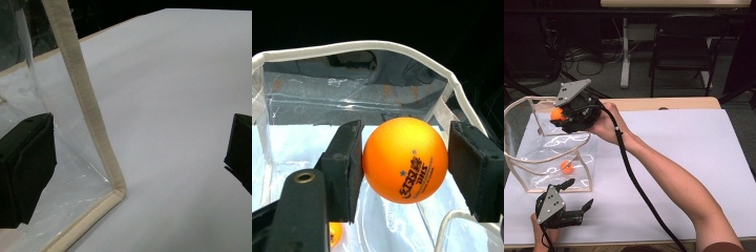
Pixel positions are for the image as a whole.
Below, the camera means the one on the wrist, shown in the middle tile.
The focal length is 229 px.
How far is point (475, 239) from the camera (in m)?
0.375
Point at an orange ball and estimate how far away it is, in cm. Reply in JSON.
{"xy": [405, 160], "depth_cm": 7.5}
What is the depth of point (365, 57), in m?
0.277
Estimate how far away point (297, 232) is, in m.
0.049
